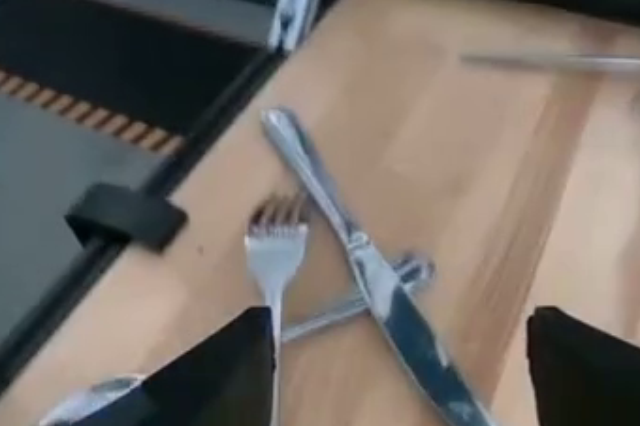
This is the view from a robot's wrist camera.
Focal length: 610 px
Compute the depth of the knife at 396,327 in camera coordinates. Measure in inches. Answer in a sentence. Relative to the camera, the knife at 396,327 sits at a depth of 10.3 inches.
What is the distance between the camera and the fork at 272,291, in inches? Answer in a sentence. The distance from the camera to the fork at 272,291 is 11.1 inches.
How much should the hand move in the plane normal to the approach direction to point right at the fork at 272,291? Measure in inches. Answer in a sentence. To line the gripper up with the fork at 272,291 in its own frame, it should move 1.8 inches left and 2.8 inches down.
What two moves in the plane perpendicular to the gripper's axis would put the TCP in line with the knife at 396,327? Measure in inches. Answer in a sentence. Aligning the claw with the knife at 396,327 in the gripper frame takes 0.4 inches right and 3.0 inches down.
